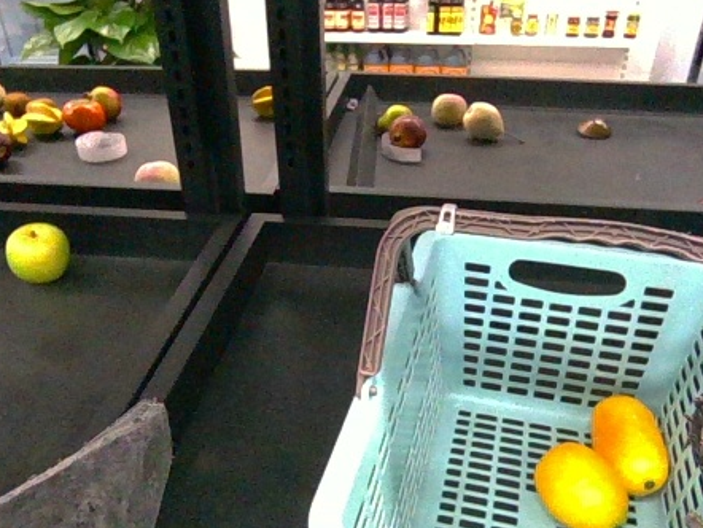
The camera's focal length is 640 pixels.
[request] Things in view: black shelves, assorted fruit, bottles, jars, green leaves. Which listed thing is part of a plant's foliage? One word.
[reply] Leaves
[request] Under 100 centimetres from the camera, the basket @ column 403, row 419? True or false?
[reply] true
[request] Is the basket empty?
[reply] No, it isn't.
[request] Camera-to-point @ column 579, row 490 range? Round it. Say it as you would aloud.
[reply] fifty-two centimetres
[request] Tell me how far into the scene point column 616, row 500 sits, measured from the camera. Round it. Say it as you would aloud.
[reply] fifty-one centimetres
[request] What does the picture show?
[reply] A light blue plastic basket holding two orange-yellow fruits sits in front of black shelves with assorted fruit, with bottles and jars on white shelving behind.
